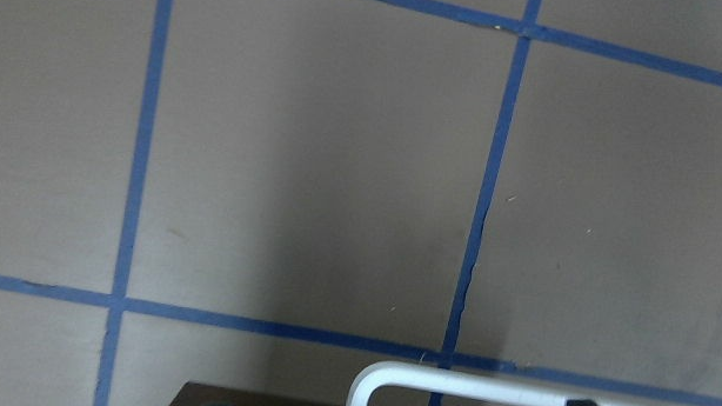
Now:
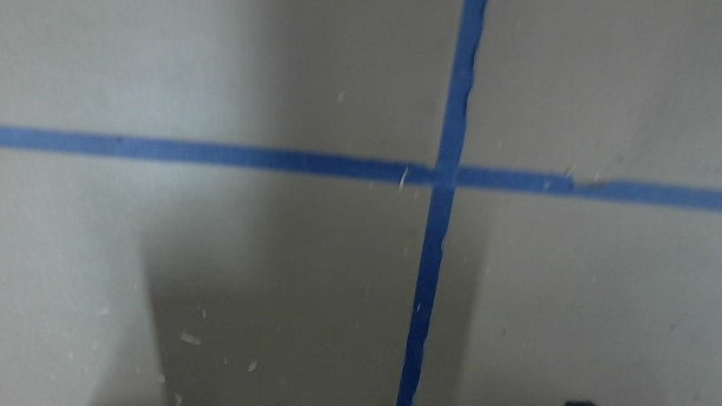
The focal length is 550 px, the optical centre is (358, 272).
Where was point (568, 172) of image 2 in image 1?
[513, 360]
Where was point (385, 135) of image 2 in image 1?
[414, 332]
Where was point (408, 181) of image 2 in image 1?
[425, 359]
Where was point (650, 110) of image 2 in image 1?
[554, 329]
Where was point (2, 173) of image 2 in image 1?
[179, 336]
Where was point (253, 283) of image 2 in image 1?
out of view
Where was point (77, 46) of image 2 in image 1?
[250, 270]
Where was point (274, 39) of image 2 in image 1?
[361, 277]
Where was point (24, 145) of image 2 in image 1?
[199, 320]
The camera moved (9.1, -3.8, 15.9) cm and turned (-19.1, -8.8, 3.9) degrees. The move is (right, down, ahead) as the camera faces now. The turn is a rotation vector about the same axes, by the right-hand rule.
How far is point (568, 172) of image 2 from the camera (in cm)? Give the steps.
Same point in image 1: (513, 360)
Lens distortion: small
Without the rotation = (513, 360) rotated by (19.1, 8.8, -3.9) degrees = (611, 160)
Parallax in x = 611 - 568 = 43 px
Pixels from centre = 611 - 358 = 253 px
Depth = (focal length * move right - pixels from centre * move ahead) / parallax = (550 * 9.1 - 253 * 15.9) / 43 = (5005 - 4022.7) / 43 = 982.3 / 43 = 22.8 cm
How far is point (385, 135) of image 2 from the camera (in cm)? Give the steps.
Same point in image 1: (414, 332)
Lens distortion: small
Without the rotation = (414, 332) rotated by (19.1, 8.8, -3.9) degrees = (502, 138)
Parallax in x = 502 - 385 = 117 px
Pixels from centre = 502 - 358 = 144 px
Depth = (focal length * move right - pixels from centre * move ahead) / parallax = (550 * 9.1 - 144 * 15.9) / 117 = (5005 - 2289.6) / 117 = 2715.4 / 117 = 23.2 cm
